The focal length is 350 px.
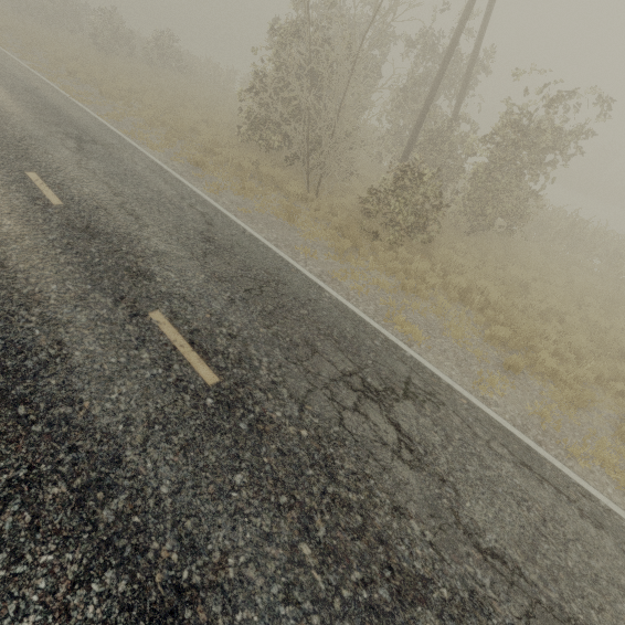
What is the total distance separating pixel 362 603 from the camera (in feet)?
11.5

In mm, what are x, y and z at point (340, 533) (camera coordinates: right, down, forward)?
(315, 2414, 3946)

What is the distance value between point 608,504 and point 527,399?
2.08 meters

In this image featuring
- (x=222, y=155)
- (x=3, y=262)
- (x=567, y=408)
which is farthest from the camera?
(x=222, y=155)

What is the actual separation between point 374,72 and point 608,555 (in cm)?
1784

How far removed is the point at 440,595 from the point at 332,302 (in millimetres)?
5124

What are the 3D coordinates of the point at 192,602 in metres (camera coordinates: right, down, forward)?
(-1.05, 2.54, 3.24)

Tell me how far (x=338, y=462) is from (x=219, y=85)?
2849 cm

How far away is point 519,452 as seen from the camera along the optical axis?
5.64m

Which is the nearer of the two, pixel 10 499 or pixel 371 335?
pixel 10 499

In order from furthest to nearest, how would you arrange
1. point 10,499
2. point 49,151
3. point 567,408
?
point 49,151
point 567,408
point 10,499

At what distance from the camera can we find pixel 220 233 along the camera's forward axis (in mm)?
8662

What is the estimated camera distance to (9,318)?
511cm

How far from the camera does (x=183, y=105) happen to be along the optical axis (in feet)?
58.3

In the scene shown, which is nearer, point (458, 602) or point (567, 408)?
point (458, 602)

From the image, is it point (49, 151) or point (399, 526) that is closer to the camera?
point (399, 526)

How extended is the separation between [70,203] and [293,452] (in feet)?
24.0

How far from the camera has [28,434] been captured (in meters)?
4.01

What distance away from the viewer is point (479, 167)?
11.1m

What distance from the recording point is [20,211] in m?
7.15

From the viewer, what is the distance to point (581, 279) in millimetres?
13104

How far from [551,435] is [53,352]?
8.13 metres

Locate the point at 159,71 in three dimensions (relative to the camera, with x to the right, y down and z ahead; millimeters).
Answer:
(-10177, -16136, 23390)
